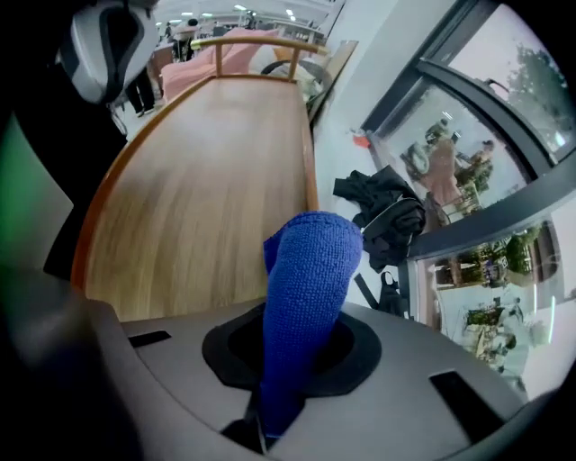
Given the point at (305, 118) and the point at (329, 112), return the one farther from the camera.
The point at (329, 112)
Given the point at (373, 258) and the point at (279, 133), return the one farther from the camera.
The point at (373, 258)
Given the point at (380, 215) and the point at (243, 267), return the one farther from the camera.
The point at (380, 215)
